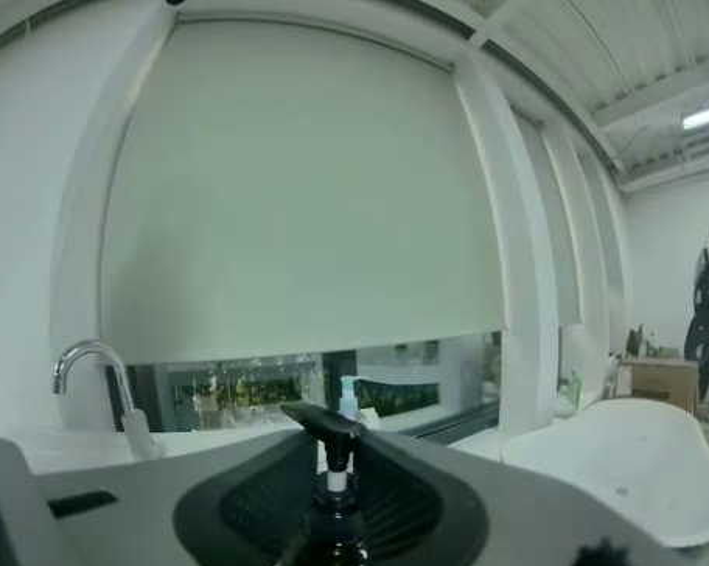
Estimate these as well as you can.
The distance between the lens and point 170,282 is 54.1 centimeters.
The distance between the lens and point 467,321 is 89.0 centimeters.
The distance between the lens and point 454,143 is 103.7 centimeters.
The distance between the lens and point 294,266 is 67.3 centimeters.
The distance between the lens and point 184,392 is 83.6 centimeters.
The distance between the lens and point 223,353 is 56.5 centimeters.
